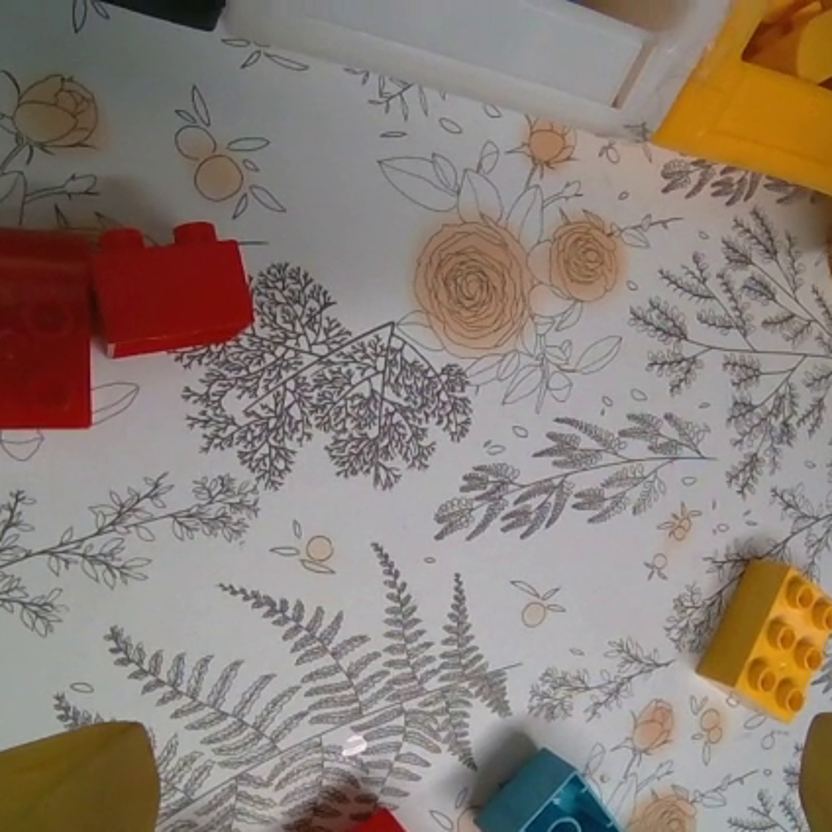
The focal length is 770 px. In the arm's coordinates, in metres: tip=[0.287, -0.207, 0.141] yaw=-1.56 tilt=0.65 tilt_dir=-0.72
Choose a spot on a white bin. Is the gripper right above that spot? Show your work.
White bin: at (458, 40)
Where the gripper would land: (264, 606)
Gap right in the picture: about 0.040 m
Gap up in the picture: about 0.143 m
Picture right, in the arm's axes = (cos(yaw), sin(yaw)) = (cos(-1.56), sin(-1.56)) = (0.011, -1.000)
Picture up, in the arm's axes = (-sin(yaw), cos(yaw)) = (1.000, 0.011)
Move = gap right * picture right + gap up * picture up = 0.040 * (0.011, -1.000) + 0.143 * (1.000, 0.011) = (0.143, -0.038) m
Goal = tip + move = (0.287, -0.207) + (0.143, -0.038) = (0.430, -0.245) m
Distance to move = sqrt(0.143^2 + (-0.038)^2) = 0.148 m
Lined up (within 0.02 m)? 0.148 >= 0.02, so no
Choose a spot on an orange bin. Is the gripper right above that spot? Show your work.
Orange bin: at (811, 138)
Where the gripper would land: (264, 606)
Gap right in the picture: about 0.161 m
Gap up in the picture: about 0.139 m
Picture right, in the arm's axes = (cos(yaw), sin(yaw)) = (cos(-1.56), sin(-1.56)) = (0.011, -1.000)
Picture up, in the arm's axes = (-sin(yaw), cos(yaw)) = (1.000, 0.011)
Move = gap right * picture right + gap up * picture up = 0.161 * (0.011, -1.000) + 0.139 * (1.000, 0.011) = (0.141, -0.159) m
Goal = tip + move = (0.287, -0.207) + (0.141, -0.159) = (0.428, -0.366) m
Distance to move = sqrt(0.141^2 + (-0.159)^2) = 0.213 m
Lined up (within 0.02 m)? 0.213 >= 0.02, so no
